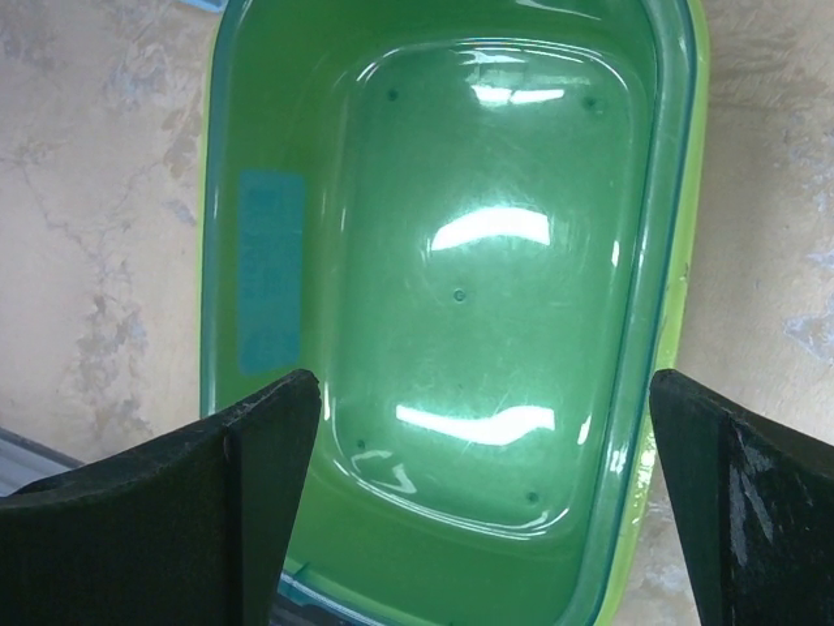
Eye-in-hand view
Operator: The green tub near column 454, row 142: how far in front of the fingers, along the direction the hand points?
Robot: 223 mm
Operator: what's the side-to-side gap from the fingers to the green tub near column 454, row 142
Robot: 21 mm to the left
